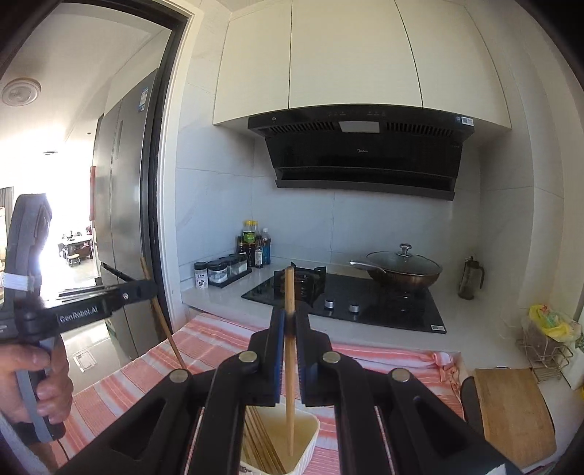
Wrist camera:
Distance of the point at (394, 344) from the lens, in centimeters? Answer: about 54.4 centimeters
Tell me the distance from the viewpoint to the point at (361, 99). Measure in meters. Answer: about 0.619 meters
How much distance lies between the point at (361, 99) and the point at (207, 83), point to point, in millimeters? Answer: about 690 millimeters
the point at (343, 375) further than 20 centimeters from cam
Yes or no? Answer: no
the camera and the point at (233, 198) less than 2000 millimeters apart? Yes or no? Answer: yes
